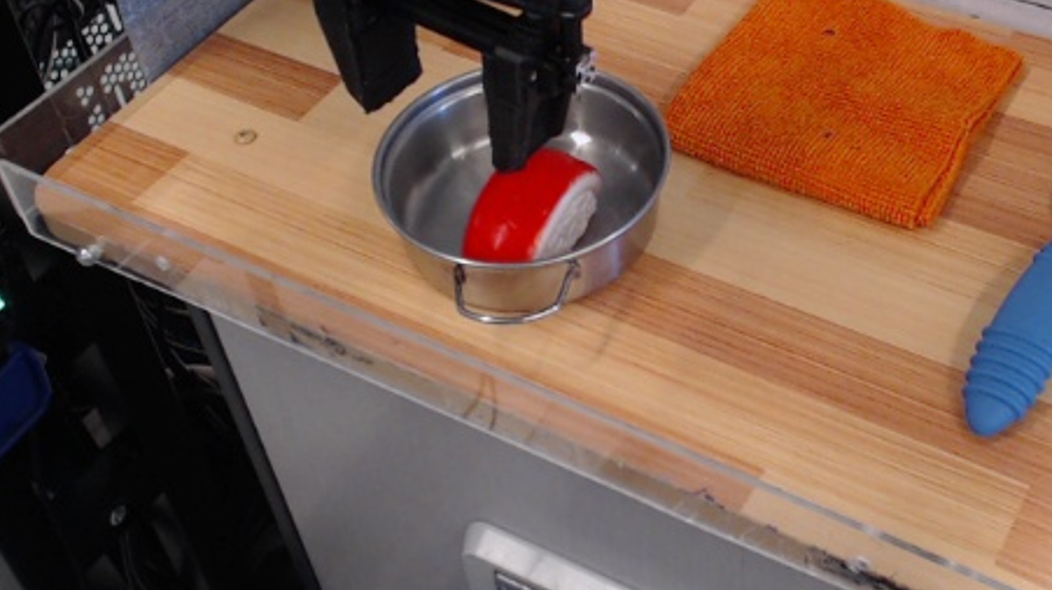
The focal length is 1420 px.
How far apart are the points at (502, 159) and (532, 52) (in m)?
0.04
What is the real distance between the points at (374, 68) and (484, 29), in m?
0.06
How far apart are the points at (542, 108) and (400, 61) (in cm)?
5.7
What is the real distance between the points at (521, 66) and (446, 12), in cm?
3.4
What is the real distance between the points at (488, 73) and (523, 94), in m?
0.01
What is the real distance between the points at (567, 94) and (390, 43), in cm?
6.3
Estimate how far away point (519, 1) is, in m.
0.38
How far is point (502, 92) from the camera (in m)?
0.40
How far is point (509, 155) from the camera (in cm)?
42.0
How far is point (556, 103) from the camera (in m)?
0.43
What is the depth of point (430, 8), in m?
0.41
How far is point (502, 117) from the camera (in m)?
0.41
